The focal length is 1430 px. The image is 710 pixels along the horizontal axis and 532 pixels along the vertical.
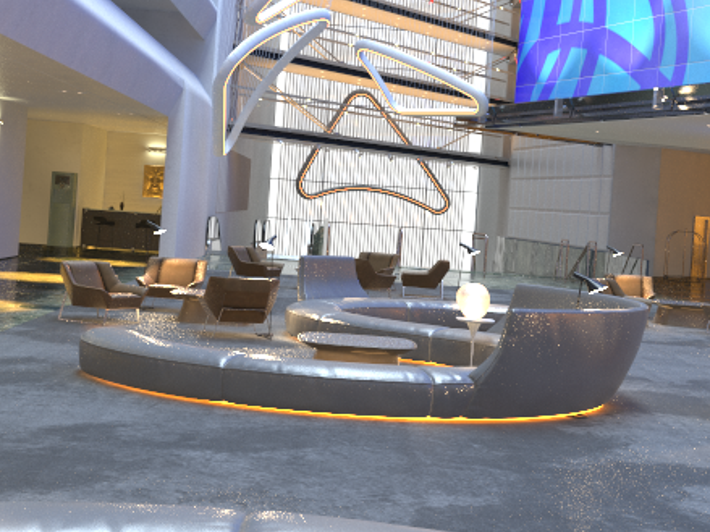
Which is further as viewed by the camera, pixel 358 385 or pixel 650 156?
pixel 650 156

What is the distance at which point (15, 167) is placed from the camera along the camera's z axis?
105ft

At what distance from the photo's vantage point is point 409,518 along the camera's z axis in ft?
27.1

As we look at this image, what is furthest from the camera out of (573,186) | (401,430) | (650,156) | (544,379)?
(573,186)

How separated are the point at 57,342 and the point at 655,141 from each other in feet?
89.6

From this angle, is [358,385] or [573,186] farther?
[573,186]

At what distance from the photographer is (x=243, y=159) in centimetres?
5350

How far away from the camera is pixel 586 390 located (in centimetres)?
1272

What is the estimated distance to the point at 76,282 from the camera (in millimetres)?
18590

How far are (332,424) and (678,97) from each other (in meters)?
21.0

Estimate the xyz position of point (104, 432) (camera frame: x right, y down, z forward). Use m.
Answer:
(-1.81, 1.20, 10.38)

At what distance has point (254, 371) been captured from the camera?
1188 centimetres

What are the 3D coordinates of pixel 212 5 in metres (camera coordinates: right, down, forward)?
(-3.80, -6.95, 37.96)

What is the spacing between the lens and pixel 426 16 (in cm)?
5479

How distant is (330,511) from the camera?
8.29 m

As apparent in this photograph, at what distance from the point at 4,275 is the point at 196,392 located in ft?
49.4

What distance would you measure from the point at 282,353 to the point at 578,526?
328 inches

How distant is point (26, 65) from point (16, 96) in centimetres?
813

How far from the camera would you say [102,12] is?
21879 millimetres

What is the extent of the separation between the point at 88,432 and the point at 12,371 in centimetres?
324

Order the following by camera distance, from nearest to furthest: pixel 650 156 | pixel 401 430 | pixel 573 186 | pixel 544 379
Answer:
pixel 401 430 < pixel 544 379 < pixel 650 156 < pixel 573 186

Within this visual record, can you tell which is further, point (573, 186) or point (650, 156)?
point (573, 186)

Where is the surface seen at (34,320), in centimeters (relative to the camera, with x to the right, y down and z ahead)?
(-405, 69, 1813)
